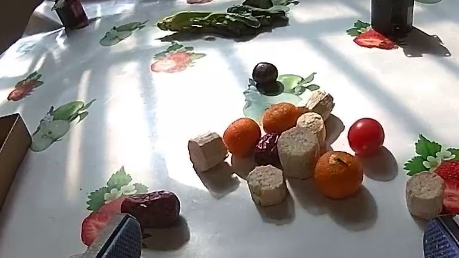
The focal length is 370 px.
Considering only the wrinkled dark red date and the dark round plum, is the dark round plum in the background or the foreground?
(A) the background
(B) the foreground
(A) the background
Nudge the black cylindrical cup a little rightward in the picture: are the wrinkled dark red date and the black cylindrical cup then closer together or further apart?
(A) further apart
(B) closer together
(A) further apart
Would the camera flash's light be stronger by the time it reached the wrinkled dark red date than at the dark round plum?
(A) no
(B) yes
(B) yes
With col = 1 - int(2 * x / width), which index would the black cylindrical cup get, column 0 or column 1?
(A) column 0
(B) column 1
(A) column 0
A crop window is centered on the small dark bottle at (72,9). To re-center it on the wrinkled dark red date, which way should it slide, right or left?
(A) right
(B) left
(A) right
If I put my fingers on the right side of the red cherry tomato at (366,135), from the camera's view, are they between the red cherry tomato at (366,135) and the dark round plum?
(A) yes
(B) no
(B) no
